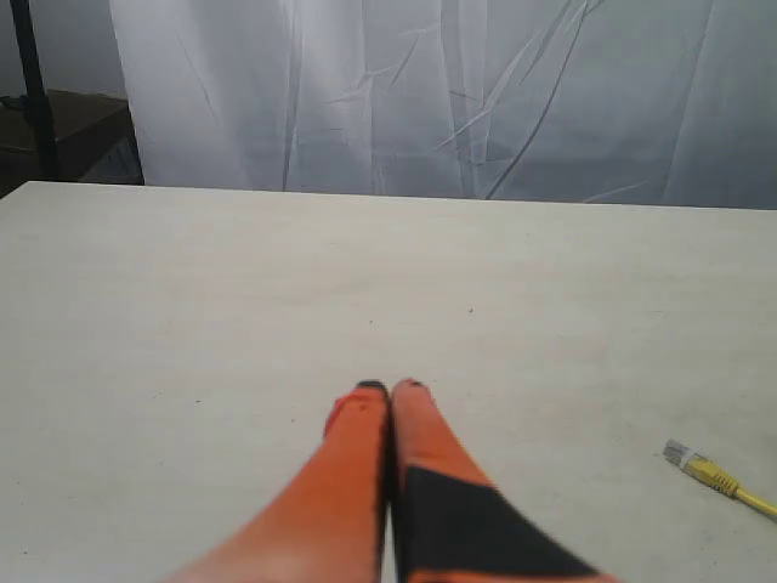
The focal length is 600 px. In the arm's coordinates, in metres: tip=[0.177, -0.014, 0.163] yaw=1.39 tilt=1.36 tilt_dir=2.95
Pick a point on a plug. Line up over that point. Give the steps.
Plug: pixel (682, 456)
Going straight down, the gripper lands: below the picture
Offset right in the picture ≈ 0.182 m
Offset up in the picture ≈ 0.158 m
Picture right, in the arm's axes = (cos(yaw), sin(yaw)) = (cos(1.39), sin(1.39)) = (0.180, 0.984)
Picture up, in the arm's axes = (-sin(yaw), cos(yaw)) = (-0.984, 0.180)
Move = offset right * picture right + offset up * picture up = 0.182 * (0.180, 0.984) + 0.158 * (-0.984, 0.180) = (-0.123, 0.208) m
Target = tip + move = (0.177, -0.014) + (-0.123, 0.208) = (0.054, 0.194) m
Distance to move = sqrt((-0.123)^2 + 0.208^2) = 0.242 m
Already lined up (within 0.02 m)? 0.242 >= 0.02, so no
